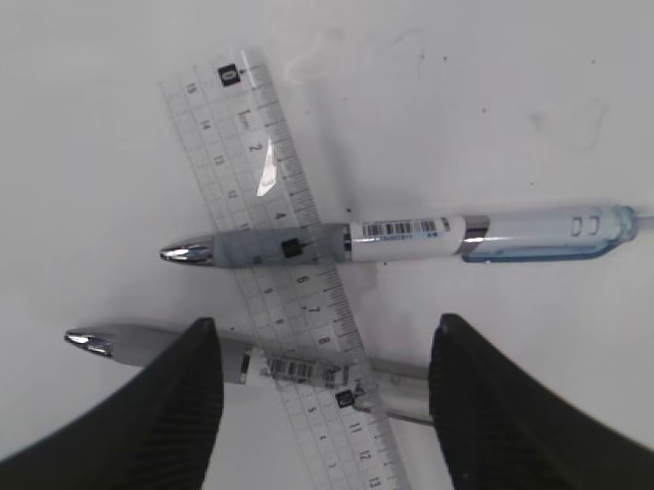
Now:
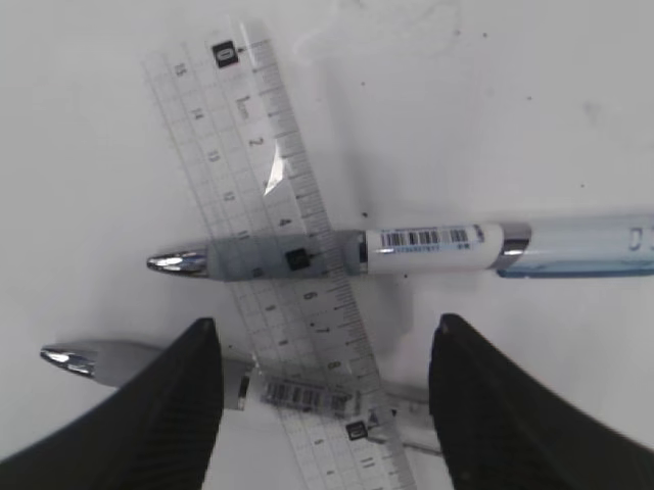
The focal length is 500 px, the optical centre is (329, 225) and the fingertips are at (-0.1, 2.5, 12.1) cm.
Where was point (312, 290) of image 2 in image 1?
[304, 274]
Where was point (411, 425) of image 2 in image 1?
[392, 393]
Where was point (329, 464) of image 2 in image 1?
[321, 430]
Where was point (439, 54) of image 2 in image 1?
[408, 74]
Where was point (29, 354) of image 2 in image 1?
[53, 338]
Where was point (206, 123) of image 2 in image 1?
[213, 132]
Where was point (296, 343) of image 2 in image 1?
[291, 322]
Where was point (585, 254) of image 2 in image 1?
[535, 240]
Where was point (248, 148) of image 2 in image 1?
[249, 153]
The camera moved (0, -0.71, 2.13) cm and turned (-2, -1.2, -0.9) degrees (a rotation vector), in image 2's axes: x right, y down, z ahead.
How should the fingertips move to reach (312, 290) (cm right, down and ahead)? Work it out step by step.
Same point in image 1: (304, 274)
Lens distortion: small
With the camera's turn undone = (304, 274) rotated by (2, 1.2, 0.9) degrees = (314, 256)
Disparity in y = 256 - 290 = -34 px
Pixels from centre = 256 - 225 = 31 px
Depth = (focal length · move down - pixels from centre · move ahead) / disparity = (500 · (-0.71) - 31 · 2.13) / (-34) = (-355 - 66.03) / (-34) = -421.03 / (-34) = 12.4 cm
Right of the camera = (x - centre x) · depth / focal length = (312 - 329) · 12.4 / 500 = -0.4 cm
Down from the camera = (y - centre y) · depth / focal length = (290 - 225) · 12.4 / 500 = 1.6 cm
Offset = (right, down, depth) - fingertips = (-0.4, 1.6, 12.4) - (-0.1, 2.5, 12.1) = (-0.3, -0.9, 0.3) cm
If I closed now, would that point be between the fingertips? maybe
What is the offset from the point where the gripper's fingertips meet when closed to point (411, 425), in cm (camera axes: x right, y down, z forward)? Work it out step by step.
Same point in image 1: (392, 393)
Lens distortion: small
With the camera's turn undone = (392, 393) rotated by (2, 1.2, 0.9) degrees = (399, 375)
Disparity in y = 375 - 425 = -50 px
Pixels from centre = 375 - 225 = 150 px
Depth = (focal length · move down - pixels from centre · move ahead) / disparity = (500 · (-0.71) - 150 · 2.13) / (-50) = (-355 - 319.5) / (-50) = -674.5 / (-50) = 13.5 cm
Right of the camera = (x - centre x) · depth / focal length = (411 - 329) · 13.5 / 500 = 2.2 cm
Down from the camera = (y - centre y) · depth / focal length = (425 - 225) · 13.5 / 500 = 5.4 cm
Offset = (right, down, depth) - fingertips = (2.2, 5.4, 13.5) - (-0.1, 2.5, 12.1) = (2.3, 2.9, 1.4) cm
If I closed now, would that point be between the fingertips? no
